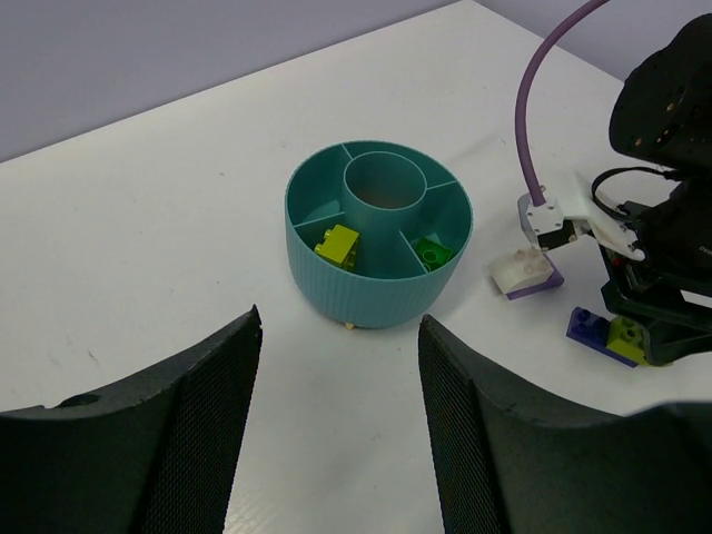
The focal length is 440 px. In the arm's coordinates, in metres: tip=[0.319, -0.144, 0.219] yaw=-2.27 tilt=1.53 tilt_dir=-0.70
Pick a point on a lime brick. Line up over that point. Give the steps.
Lime brick: pixel (337, 245)
Spot straight below the gripper: (323, 466)
Offset right in the picture ≈ 0.000 m
Offset up in the picture ≈ 0.131 m
Picture right, in the arm's axes = (cos(yaw), sin(yaw)) = (cos(-2.27), sin(-2.27)) = (-0.644, -0.765)
Picture up, in the arm's axes = (-sin(yaw), cos(yaw)) = (0.765, -0.644)
Move = offset right · picture right + offset up · picture up = 0.000 · (-0.644, -0.765) + 0.131 · (0.765, -0.644) = (0.100, -0.084) m
Target = tip + move = (0.319, -0.144) + (0.100, -0.084) = (0.419, -0.228) m
Distance to move = √(0.100² + (-0.084)²) = 0.131 m
Lined up already (within 0.02 m)? 0.131 ≥ 0.02, so no
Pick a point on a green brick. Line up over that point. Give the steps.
Green brick: pixel (432, 251)
Spot straight below the gripper: (323, 466)
Offset right in the picture ≈ 0.082 m
Offset up in the picture ≈ 0.166 m
Picture right, in the arm's axes = (cos(yaw), sin(yaw)) = (cos(-2.27), sin(-2.27)) = (-0.644, -0.765)
Picture up, in the arm's axes = (-sin(yaw), cos(yaw)) = (0.765, -0.644)
Move = offset right · picture right + offset up · picture up = 0.082 · (-0.644, -0.765) + 0.166 · (0.765, -0.644) = (0.074, -0.170) m
Target = tip + move = (0.319, -0.144) + (0.074, -0.170) = (0.393, -0.314) m
Distance to move = √(0.074² + (-0.170)²) = 0.185 m
Lined up already (within 0.02 m)? 0.185 ≥ 0.02, so no
